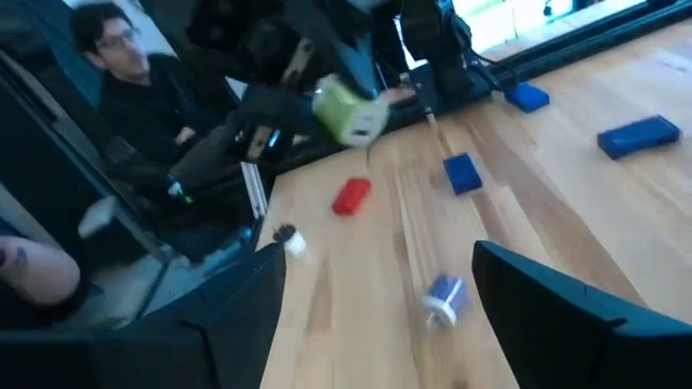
In which lateral direction, left or right, does the blue plug @ <462, 173> sit relative to the gripper? right
How far must I translate sideways so my jaws align with the red plug-like block @ <354, 192>, in cm? No need to be exact. left: 1 cm
Estimate the camera's range to the blue plug @ <462, 173>. (in cm) No need to be exact. 44 cm
What's the remaining forward stroke to the red plug-like block @ <354, 192>, in cm? No need to be exact. 38 cm
